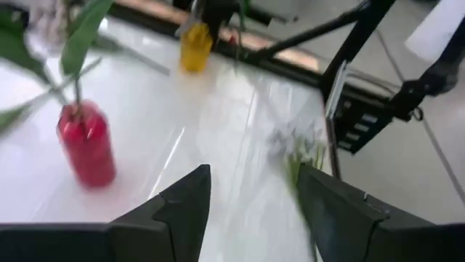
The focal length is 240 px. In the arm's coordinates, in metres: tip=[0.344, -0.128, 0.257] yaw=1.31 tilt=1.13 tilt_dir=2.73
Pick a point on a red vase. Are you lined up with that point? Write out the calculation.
Red vase: pixel (88, 145)
Going straight down, the gripper lands: below the image
Offset right in the image ≈ -0.137 m
Offset up in the image ≈ 0.115 m
Image right, in the arm's axes = (cos(yaw), sin(yaw)) = (cos(1.31), sin(1.31)) = (0.258, 0.966)
Image up, in the arm's axes = (-sin(yaw), cos(yaw)) = (-0.966, 0.258)
Move = offset right * image right + offset up * image up = -0.137 * (0.258, 0.966) + 0.115 * (-0.966, 0.258) = (-0.146, -0.103) m
Target = tip + move = (0.344, -0.128) + (-0.146, -0.103) = (0.198, -0.231) m
Distance to move = sqrt((-0.146)^2 + (-0.103)^2) = 0.179 m
Lined up (within 0.02 m)? 0.179 >= 0.02, so no
